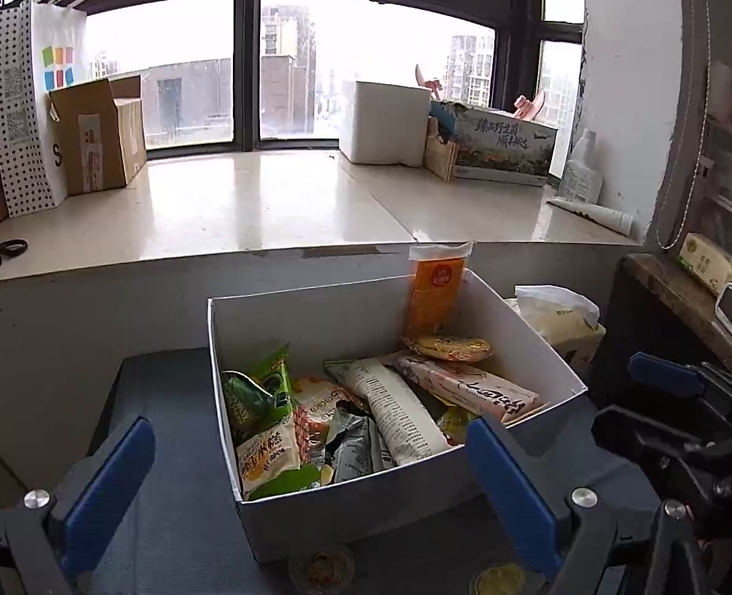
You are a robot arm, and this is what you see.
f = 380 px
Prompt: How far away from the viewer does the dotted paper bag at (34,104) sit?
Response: That's 38 cm.

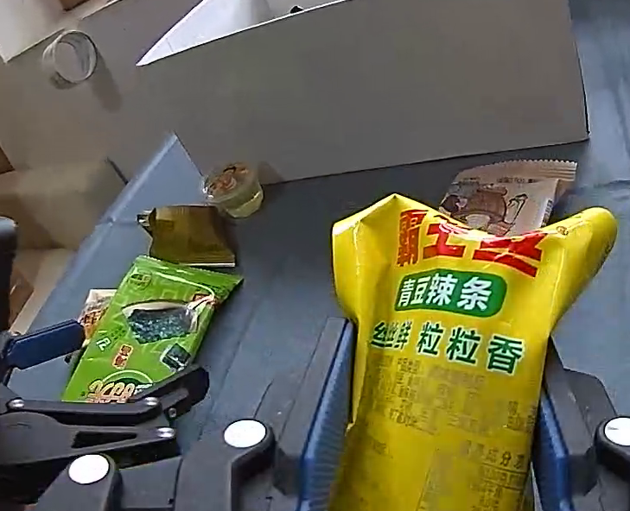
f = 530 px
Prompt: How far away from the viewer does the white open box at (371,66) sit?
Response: That's 30 cm.

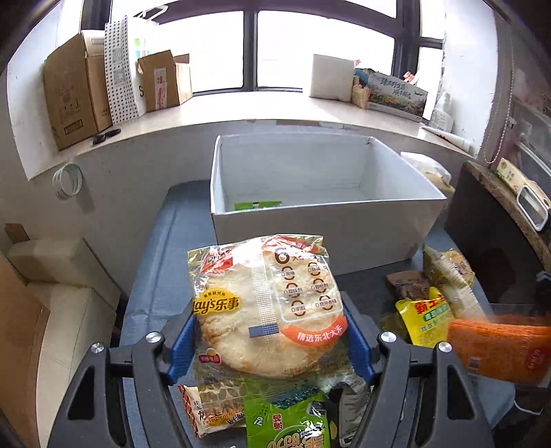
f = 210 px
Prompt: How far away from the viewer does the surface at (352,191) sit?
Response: That's 41 cm.

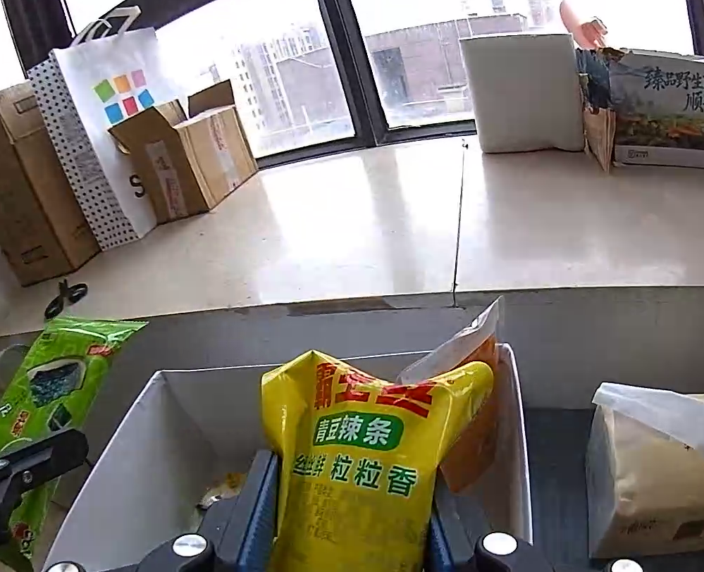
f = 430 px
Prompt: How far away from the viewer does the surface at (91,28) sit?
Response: That's 61 cm.

